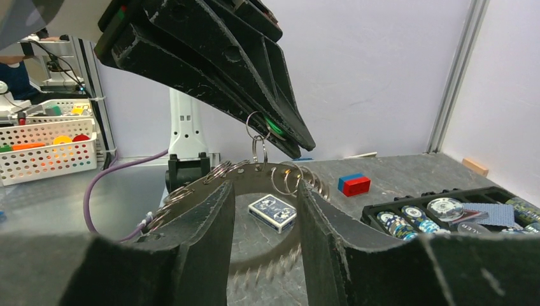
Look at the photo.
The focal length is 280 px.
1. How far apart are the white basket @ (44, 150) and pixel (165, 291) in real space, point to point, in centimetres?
Around 77.5 cm
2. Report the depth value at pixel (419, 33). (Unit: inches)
Around 30.2 in
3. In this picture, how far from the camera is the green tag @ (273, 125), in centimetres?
Around 16.9 cm
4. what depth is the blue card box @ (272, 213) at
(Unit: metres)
Around 0.548 m
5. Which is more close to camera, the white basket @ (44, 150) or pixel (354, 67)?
The white basket @ (44, 150)
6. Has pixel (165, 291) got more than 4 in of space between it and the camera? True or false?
False
